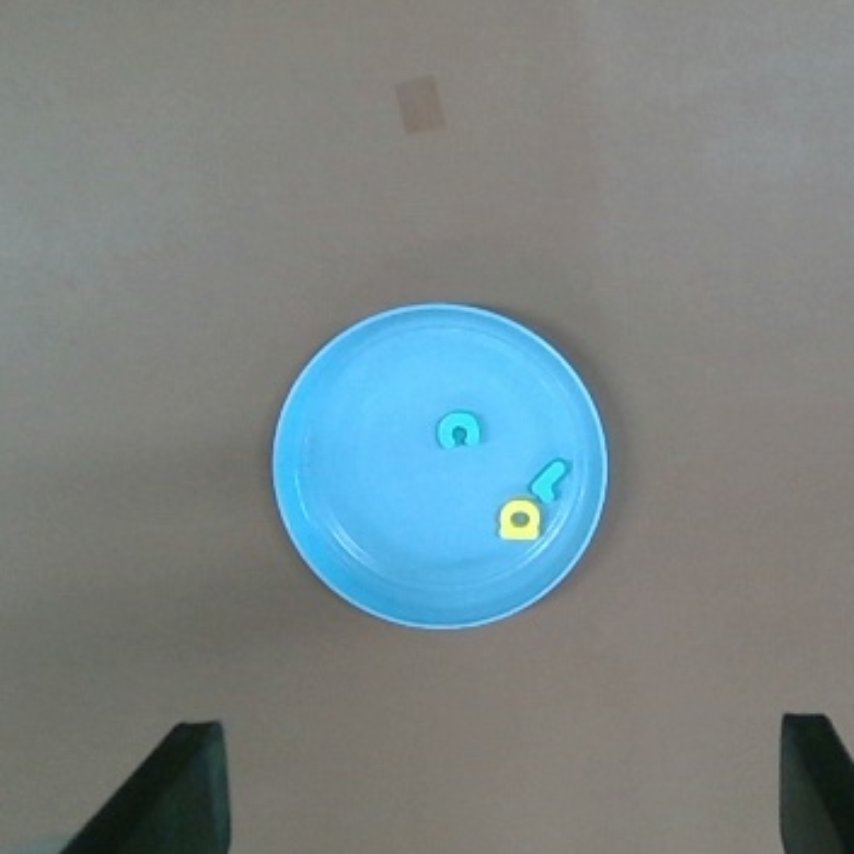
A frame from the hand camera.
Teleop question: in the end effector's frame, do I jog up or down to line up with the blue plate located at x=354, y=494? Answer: down
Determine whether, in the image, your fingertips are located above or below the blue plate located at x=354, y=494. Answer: below
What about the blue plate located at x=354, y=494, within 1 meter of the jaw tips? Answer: yep
